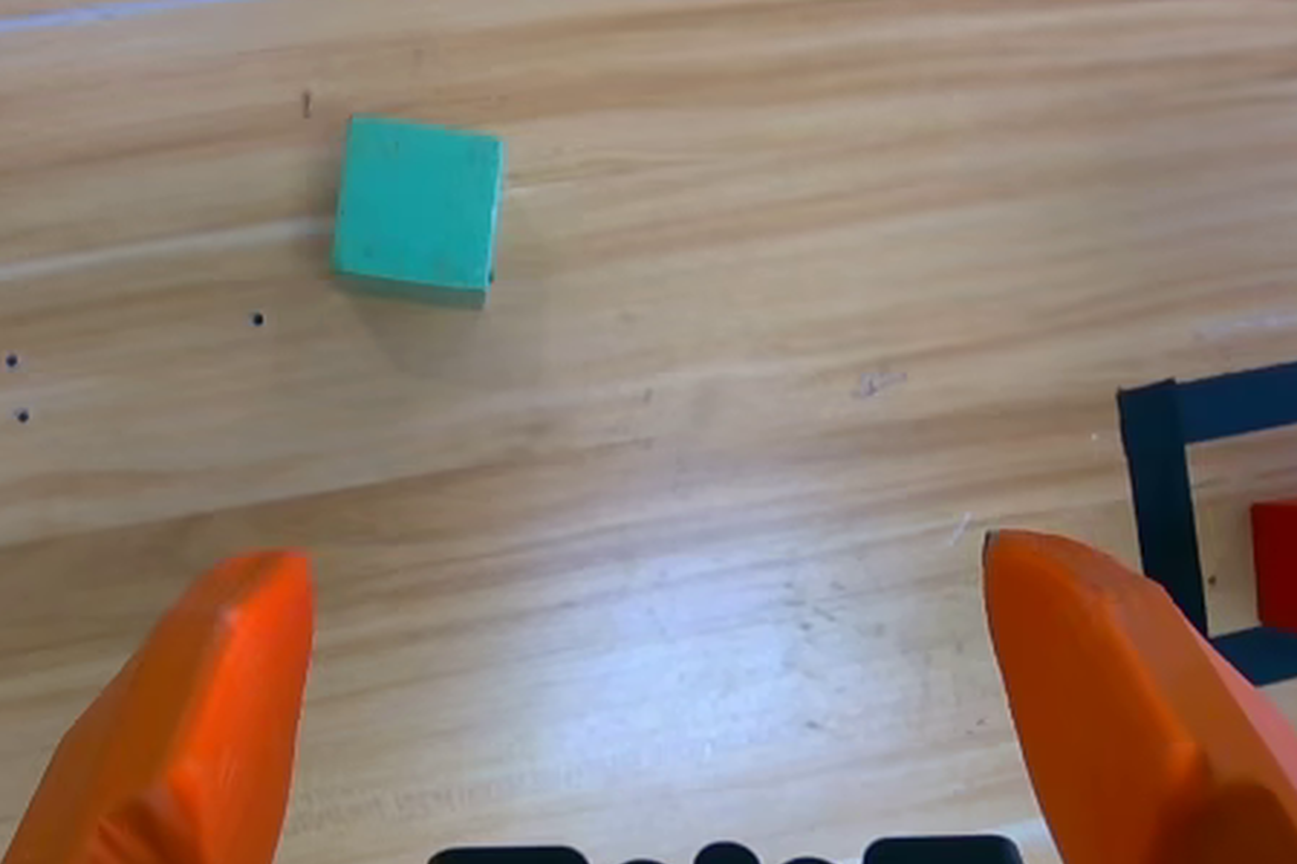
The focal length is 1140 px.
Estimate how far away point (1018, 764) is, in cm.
35.9
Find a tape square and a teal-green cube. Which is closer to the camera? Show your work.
Tape square: at (1182, 432), depth ≈ 35.9 cm
Teal-green cube: at (420, 206), depth ≈ 29.0 cm
Comparison: 29.0 < 35.9
Answer: teal-green cube
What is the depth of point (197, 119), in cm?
32.2
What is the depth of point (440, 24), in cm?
32.8
